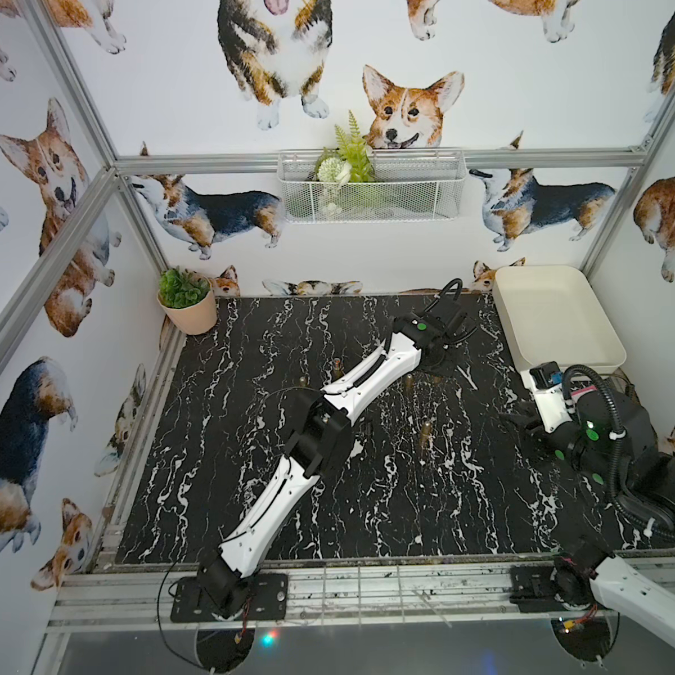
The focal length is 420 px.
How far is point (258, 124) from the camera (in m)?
0.90
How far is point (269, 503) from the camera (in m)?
0.65
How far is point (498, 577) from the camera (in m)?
0.78
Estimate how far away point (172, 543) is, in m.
0.81
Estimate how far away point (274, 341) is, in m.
1.13
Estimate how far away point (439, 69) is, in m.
0.83
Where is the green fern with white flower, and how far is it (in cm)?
(352, 162), 83.2 cm
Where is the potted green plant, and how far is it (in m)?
(187, 295), 1.054 m
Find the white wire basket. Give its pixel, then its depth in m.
(354, 185), 0.857 m
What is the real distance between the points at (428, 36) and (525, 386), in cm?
66.6
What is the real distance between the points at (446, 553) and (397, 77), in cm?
94.0
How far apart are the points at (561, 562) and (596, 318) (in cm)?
66.2
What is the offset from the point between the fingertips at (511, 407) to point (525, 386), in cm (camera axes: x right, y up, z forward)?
-0.9, 4.5, -8.3
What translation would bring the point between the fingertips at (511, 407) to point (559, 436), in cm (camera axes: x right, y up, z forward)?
2.4, -1.9, -11.7
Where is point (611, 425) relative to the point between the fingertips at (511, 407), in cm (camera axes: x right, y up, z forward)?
3.6, 1.8, -21.6
